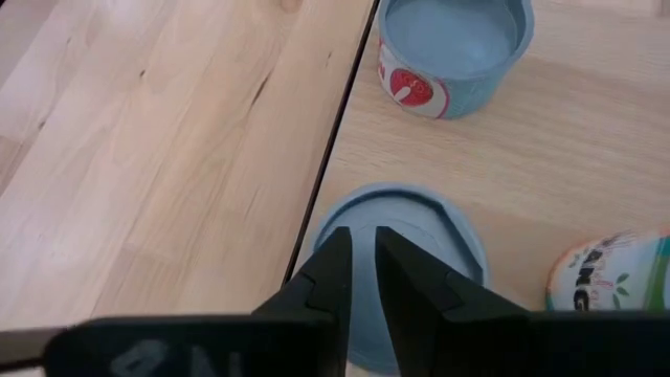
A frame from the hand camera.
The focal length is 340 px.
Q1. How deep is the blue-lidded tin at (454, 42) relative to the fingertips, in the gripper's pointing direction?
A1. 7.1 cm

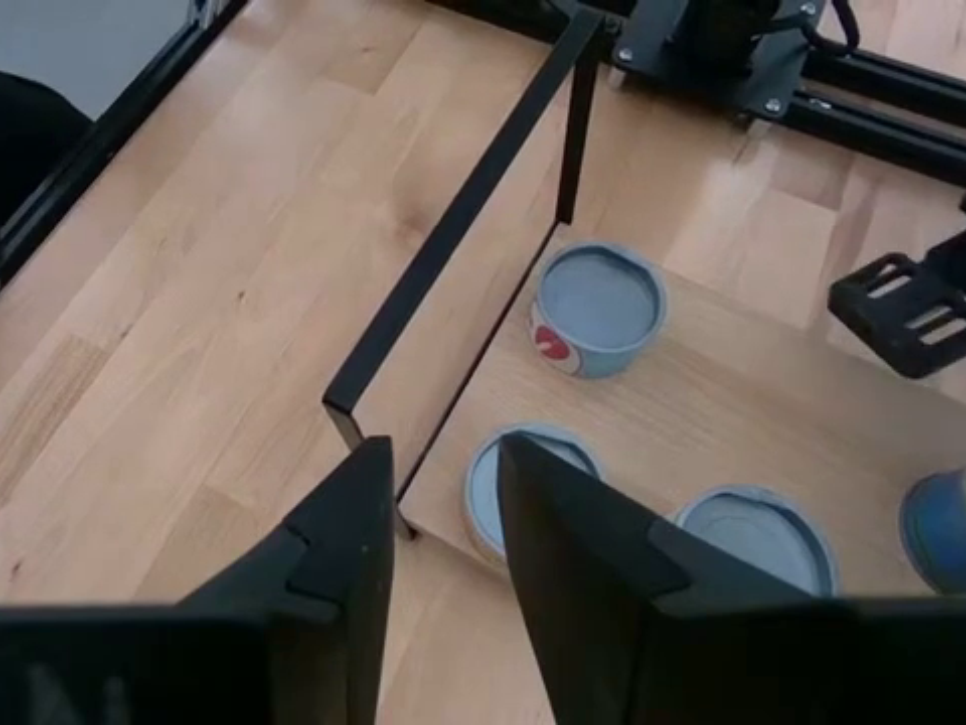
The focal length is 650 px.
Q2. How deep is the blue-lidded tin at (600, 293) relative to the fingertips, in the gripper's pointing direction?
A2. 22.8 cm

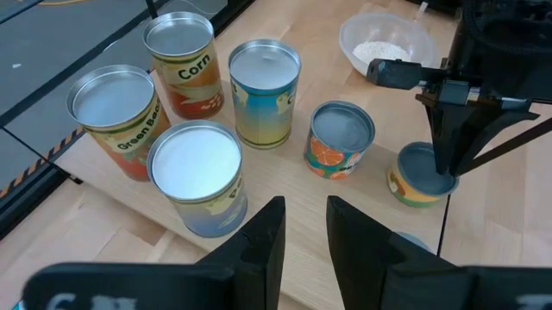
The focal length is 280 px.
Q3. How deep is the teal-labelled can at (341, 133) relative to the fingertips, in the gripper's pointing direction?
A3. 18.0 cm

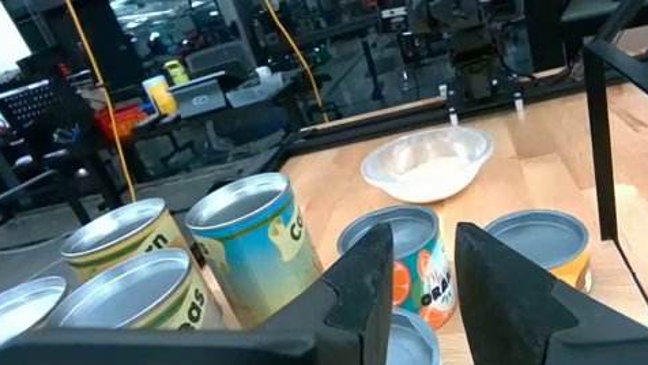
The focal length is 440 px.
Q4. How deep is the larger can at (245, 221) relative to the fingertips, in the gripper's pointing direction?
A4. 13.8 cm

